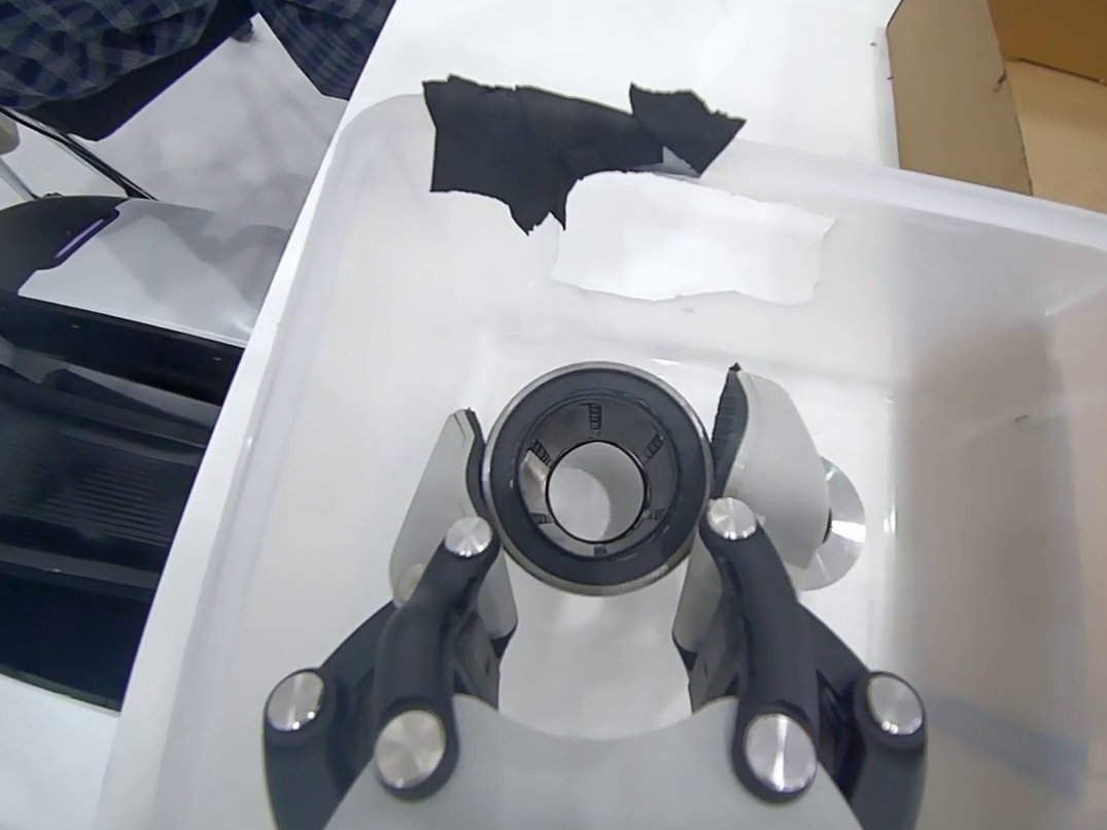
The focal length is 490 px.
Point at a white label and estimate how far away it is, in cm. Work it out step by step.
Position in the image: (686, 243)
Edges: (568, 222), (817, 276)
Size in pixels = √((817 − 568)² + (276 − 222)²) = 255 px
Physical size ≈ 7.1 cm
Distance from the camera = focal length × physical size / size in pixels = 490 × 7.1 / 255 = 13.6 cm
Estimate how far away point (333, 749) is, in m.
0.065
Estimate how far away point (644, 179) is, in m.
0.111
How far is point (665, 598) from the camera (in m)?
0.177
